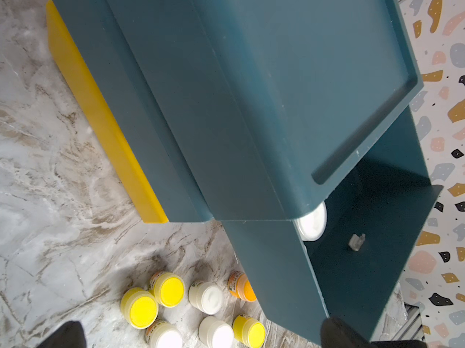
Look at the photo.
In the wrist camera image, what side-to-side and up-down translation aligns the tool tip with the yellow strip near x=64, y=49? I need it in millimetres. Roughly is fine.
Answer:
left 123, up 97
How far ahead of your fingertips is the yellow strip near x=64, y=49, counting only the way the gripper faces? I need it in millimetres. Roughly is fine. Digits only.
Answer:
186
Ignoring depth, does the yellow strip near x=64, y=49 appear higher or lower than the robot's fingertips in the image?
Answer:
higher
